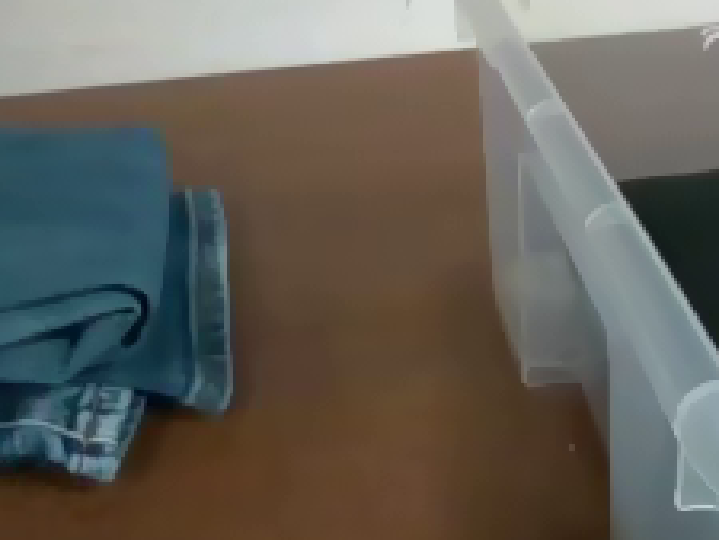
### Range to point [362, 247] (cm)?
45.6

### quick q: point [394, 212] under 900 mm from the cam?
Yes.

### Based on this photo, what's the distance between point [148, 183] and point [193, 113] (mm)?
136

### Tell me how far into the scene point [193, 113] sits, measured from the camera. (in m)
0.571

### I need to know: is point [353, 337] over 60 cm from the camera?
No.

